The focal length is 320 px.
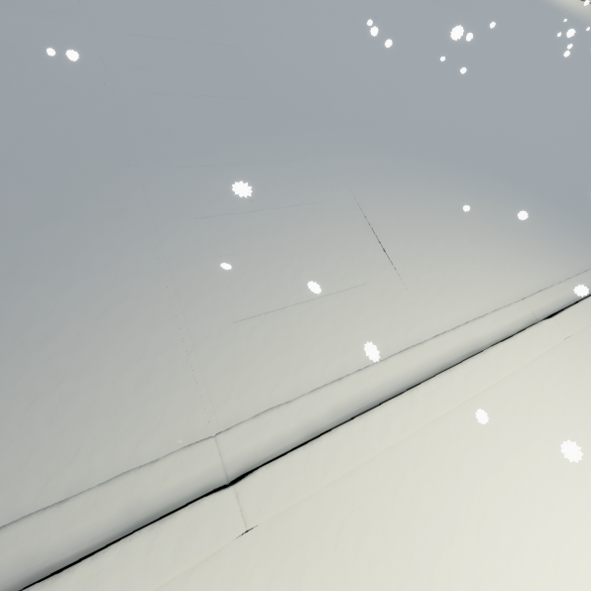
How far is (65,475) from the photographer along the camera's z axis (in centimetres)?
244

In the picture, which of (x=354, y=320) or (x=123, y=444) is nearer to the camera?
(x=123, y=444)

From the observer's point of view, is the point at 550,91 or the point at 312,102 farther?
the point at 550,91

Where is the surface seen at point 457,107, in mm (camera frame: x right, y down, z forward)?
(3820, -4447, 7501)

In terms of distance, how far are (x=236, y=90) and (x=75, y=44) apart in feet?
7.53

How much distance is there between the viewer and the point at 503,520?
318 centimetres

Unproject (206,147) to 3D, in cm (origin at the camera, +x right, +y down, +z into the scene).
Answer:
(-125, -208, 438)

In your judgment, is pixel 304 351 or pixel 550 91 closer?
pixel 304 351

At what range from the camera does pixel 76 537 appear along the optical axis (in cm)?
226

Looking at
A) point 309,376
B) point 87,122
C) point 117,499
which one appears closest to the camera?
point 117,499

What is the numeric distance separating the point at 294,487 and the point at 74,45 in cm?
628

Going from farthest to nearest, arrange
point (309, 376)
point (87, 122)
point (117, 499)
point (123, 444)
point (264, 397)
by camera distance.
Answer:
1. point (87, 122)
2. point (309, 376)
3. point (264, 397)
4. point (123, 444)
5. point (117, 499)

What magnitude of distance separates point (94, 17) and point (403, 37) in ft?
24.0

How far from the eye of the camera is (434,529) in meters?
2.93

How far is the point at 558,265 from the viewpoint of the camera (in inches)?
234

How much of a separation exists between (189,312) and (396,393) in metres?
2.44

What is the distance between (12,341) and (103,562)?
189 cm

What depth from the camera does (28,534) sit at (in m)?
2.19

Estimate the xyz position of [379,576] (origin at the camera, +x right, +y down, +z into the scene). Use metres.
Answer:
(0.68, 2.28, 2.62)

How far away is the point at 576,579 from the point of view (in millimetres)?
3170

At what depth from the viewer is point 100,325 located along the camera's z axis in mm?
2971

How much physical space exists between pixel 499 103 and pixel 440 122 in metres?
2.96

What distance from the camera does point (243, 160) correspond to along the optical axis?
4.50m
